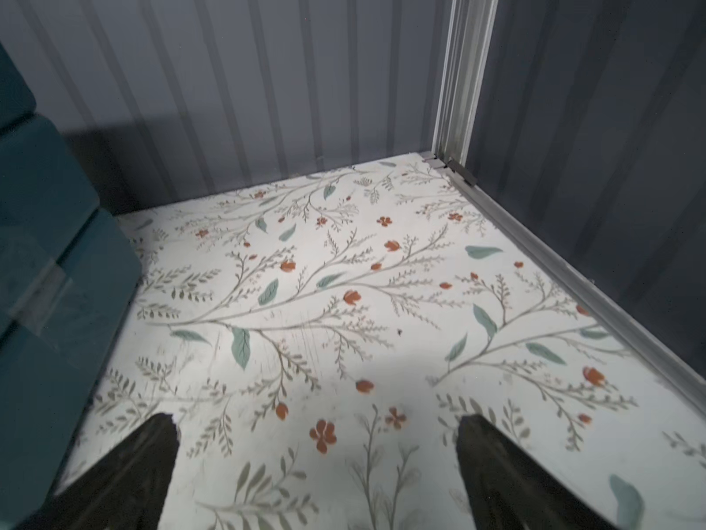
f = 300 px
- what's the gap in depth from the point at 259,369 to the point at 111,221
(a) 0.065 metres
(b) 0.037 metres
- (b)
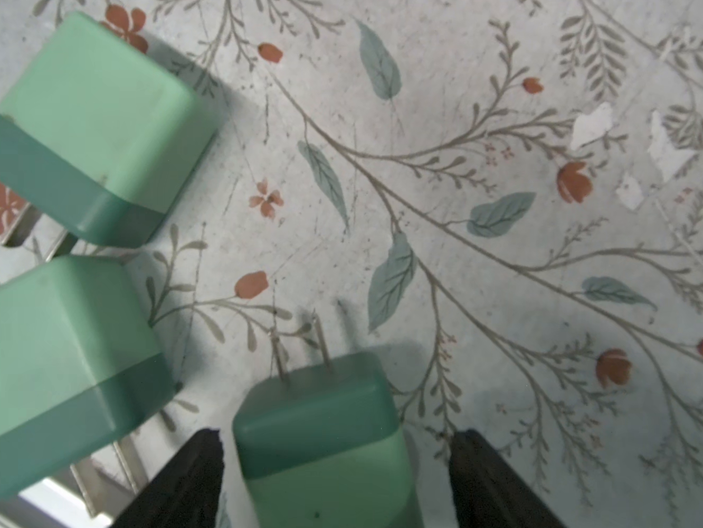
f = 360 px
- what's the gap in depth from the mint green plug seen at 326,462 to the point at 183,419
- 0.027 metres
